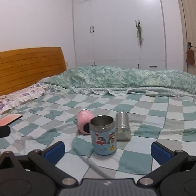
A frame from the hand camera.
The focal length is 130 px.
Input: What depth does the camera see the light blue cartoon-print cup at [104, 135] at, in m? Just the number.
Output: 0.369
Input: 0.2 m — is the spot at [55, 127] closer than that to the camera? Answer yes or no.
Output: No
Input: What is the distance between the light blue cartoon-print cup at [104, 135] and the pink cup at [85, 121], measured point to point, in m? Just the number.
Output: 0.162
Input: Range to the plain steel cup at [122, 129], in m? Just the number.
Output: 0.459
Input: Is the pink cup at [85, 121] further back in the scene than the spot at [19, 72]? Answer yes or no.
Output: No
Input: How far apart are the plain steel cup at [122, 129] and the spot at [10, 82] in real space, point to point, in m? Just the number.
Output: 1.425
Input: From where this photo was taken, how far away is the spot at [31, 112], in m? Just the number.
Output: 0.832
